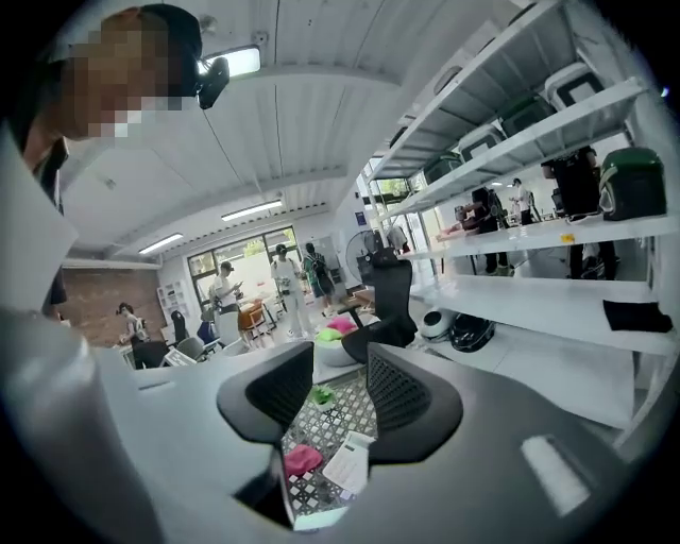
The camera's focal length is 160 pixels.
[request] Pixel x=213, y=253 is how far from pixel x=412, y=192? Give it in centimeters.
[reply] 513.1 cm
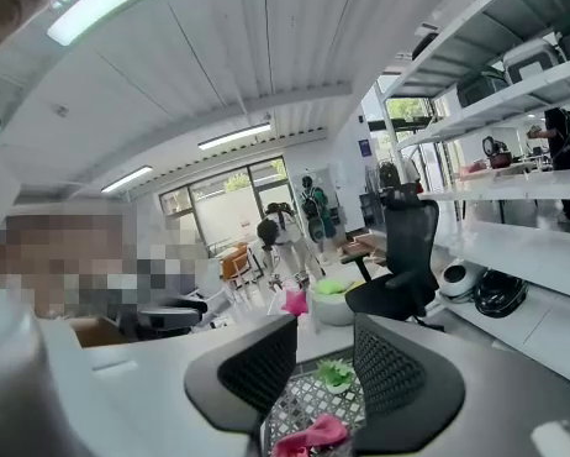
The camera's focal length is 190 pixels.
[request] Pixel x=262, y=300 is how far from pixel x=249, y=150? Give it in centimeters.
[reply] 332.5 cm
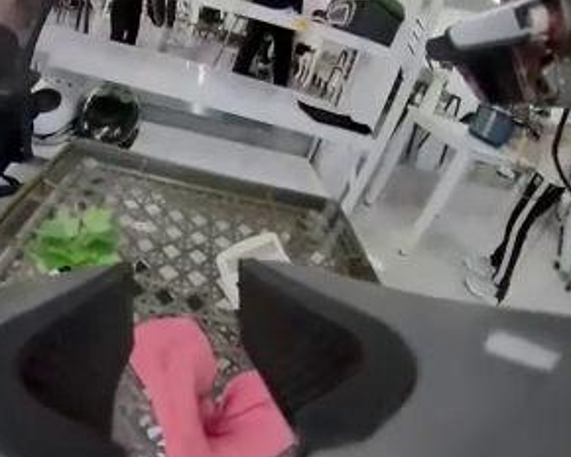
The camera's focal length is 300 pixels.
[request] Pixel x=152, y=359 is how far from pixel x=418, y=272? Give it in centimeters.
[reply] 187.6 cm
